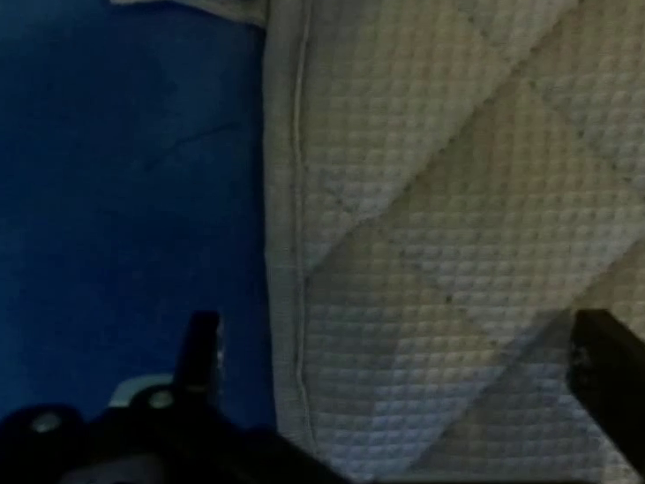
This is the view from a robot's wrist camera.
more remote of the mat at [458, 193] and pixel [121, 479] = mat at [458, 193]
the mat at [458, 193] distance from pixel [121, 479] (cm) = 10.7
camera range to pixel [57, 154] (cm) = 17.2
camera range to pixel [396, 426] (cm) = 17.8
pixel [274, 200] depth value (cm) = 17.2
pixel [288, 325] observed depth (cm) = 17.8
pixel [521, 185] camera range (cm) = 17.0
